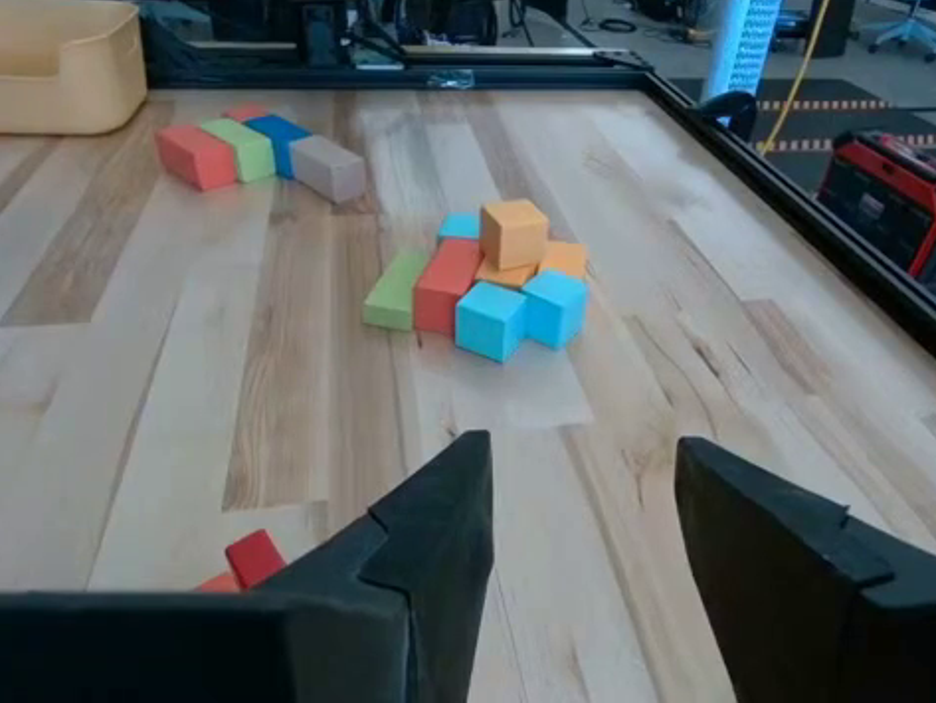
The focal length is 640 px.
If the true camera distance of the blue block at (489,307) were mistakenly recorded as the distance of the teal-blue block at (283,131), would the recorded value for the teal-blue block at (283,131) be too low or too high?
too low

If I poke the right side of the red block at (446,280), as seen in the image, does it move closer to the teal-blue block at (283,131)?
yes

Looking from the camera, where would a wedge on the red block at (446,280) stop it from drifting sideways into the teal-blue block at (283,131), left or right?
left

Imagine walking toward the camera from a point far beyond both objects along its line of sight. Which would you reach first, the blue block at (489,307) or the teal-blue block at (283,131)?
the teal-blue block

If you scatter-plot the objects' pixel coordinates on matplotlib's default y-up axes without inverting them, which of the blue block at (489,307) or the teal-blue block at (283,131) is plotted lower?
the teal-blue block

